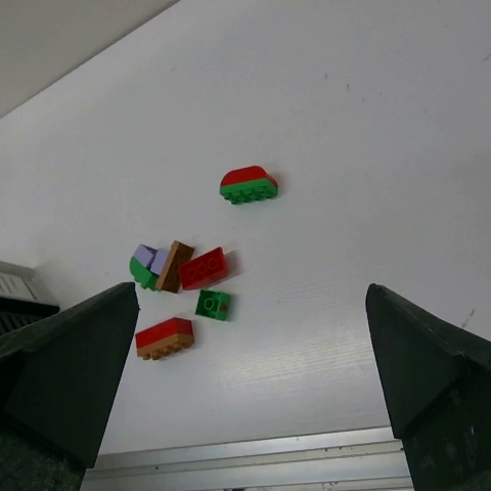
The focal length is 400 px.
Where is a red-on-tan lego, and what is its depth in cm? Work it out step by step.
Position in the image: (171, 337)
Edge pixels: (137, 349), (191, 328)
Apparent size = √((191 - 137)² + (349 - 328)²) = 58 px
Physical size ≈ 7.0 cm
Depth = focal length × physical size / apparent size = 400 × 7.0 / 58 = 48.3 cm
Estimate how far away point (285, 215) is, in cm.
47.2
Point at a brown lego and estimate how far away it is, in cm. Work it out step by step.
Position in the image: (169, 281)
Edge pixels: (165, 290), (184, 244)
Apparent size = √((184 - 165)² + (290 - 244)²) = 50 px
Physical size ≈ 6.2 cm
Depth = focal length × physical size / apparent size = 400 × 6.2 / 50 = 49.6 cm
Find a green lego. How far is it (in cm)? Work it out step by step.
Position in the image: (212, 302)
Edge pixels: (210, 317), (216, 292)
Apparent size = √((216 - 210)² + (317 - 292)²) = 26 px
Physical size ≈ 3.0 cm
Depth = focal length × physical size / apparent size = 400 × 3.0 / 26 = 46.2 cm
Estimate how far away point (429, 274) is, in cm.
38.1
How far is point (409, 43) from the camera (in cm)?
45.7
